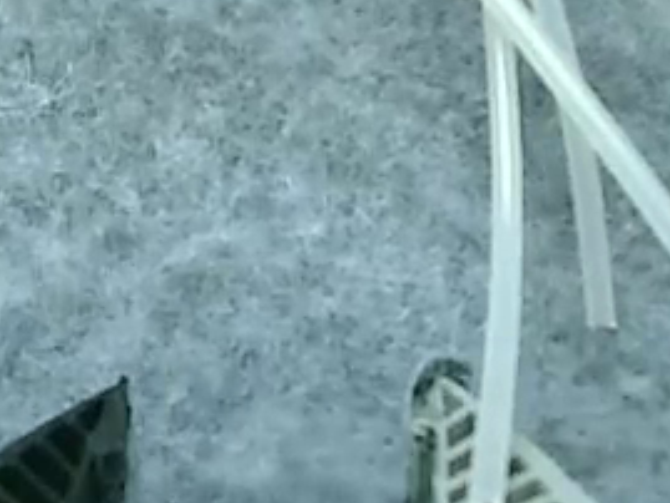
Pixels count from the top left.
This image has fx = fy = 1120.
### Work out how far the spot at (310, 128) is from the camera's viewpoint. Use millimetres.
About 138mm from the camera.

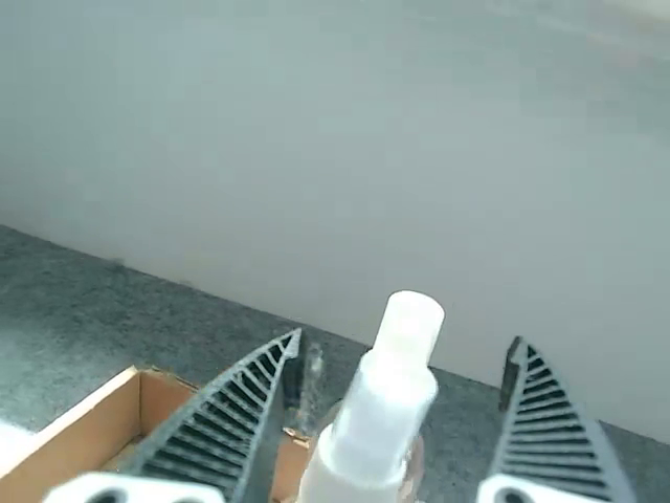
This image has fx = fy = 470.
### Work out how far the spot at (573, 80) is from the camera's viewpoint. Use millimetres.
About 276mm from the camera.

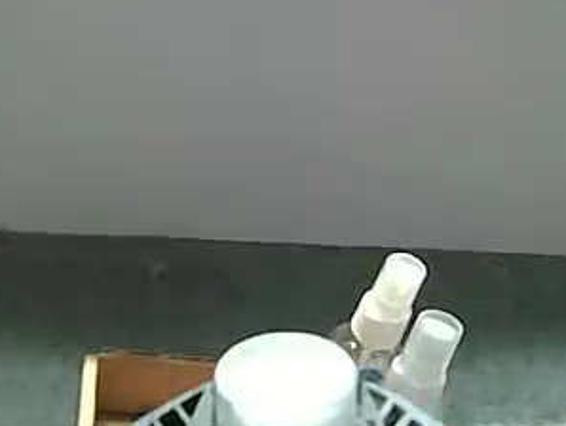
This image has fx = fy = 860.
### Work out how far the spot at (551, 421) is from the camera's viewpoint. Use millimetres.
About 512mm from the camera.

